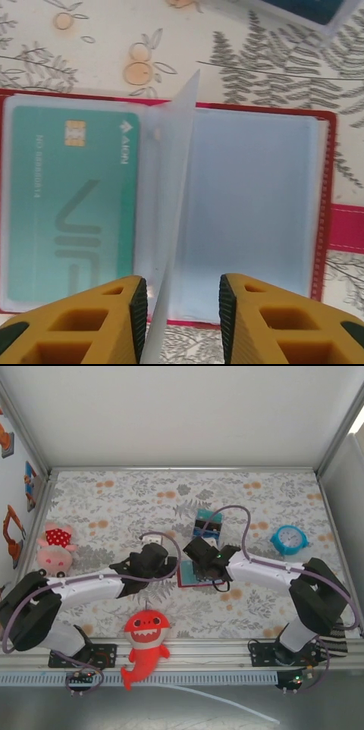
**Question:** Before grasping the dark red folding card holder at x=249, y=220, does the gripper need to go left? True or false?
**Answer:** false

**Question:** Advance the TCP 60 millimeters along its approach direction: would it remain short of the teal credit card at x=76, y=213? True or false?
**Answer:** false

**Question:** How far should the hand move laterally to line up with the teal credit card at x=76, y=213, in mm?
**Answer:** left: 47 millimeters

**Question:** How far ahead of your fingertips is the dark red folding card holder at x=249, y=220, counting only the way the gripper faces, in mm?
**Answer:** ~48 millimeters

